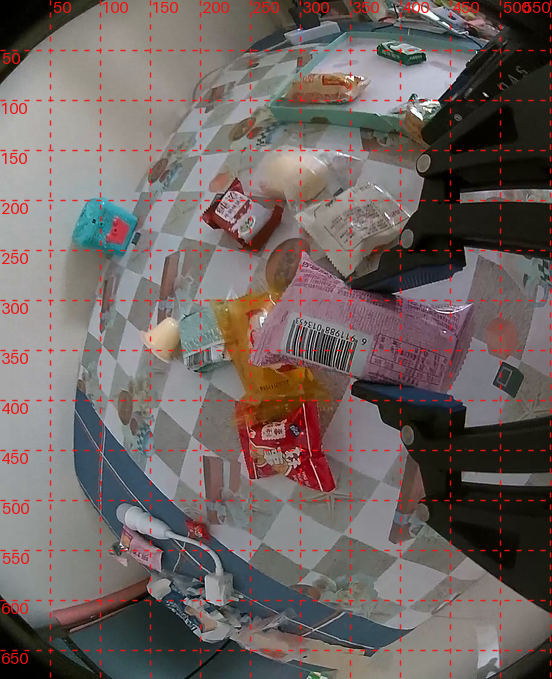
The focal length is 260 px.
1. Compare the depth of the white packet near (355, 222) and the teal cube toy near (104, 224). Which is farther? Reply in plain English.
Farther: the teal cube toy
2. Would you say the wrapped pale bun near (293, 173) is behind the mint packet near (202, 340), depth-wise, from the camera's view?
no
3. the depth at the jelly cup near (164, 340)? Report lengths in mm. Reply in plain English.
Maybe 245 mm.
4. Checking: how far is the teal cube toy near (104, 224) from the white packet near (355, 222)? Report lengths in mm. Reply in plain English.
They're about 351 mm apart.
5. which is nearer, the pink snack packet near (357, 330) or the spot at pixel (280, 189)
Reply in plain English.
The pink snack packet near (357, 330), it seems.
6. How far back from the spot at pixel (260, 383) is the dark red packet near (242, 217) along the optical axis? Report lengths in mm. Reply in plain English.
Close to 39 mm.
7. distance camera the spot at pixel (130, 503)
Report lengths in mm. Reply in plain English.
306 mm, roughly.
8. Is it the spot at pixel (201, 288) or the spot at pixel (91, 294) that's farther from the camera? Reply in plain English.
The spot at pixel (91, 294) lies farther out.
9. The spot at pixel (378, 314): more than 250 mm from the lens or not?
no
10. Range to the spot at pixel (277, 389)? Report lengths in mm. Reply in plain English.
That's 183 mm.
